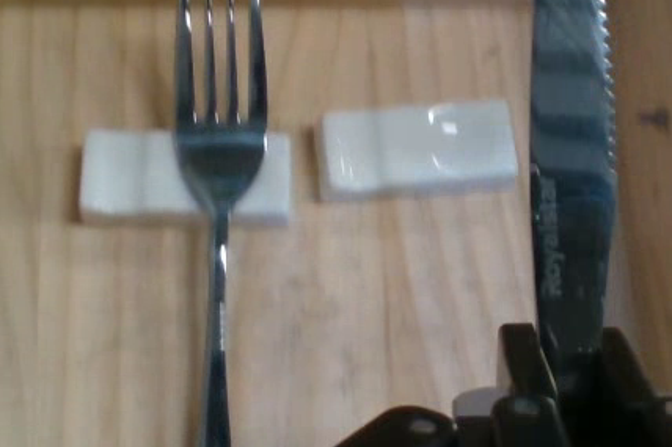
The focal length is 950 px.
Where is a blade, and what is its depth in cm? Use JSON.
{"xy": [572, 124], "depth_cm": 17.1}
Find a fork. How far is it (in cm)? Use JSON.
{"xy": [220, 151], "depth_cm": 34.2}
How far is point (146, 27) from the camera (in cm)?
37.5
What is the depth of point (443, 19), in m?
0.393
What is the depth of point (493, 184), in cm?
37.0
